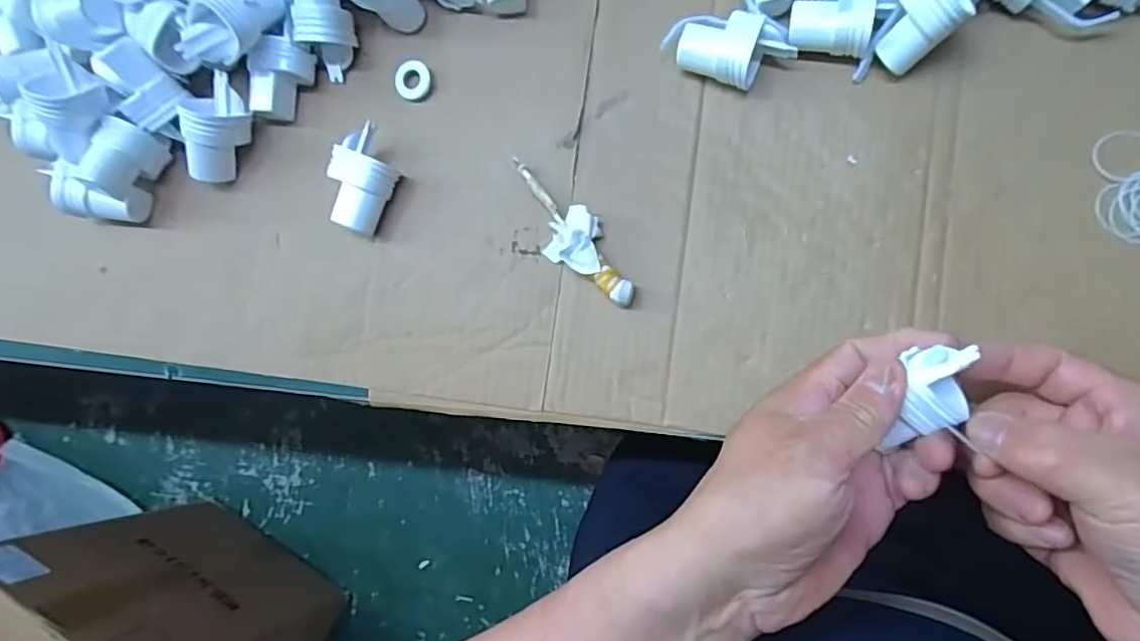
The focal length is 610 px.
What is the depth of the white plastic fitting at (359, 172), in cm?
36.2
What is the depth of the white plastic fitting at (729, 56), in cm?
34.1
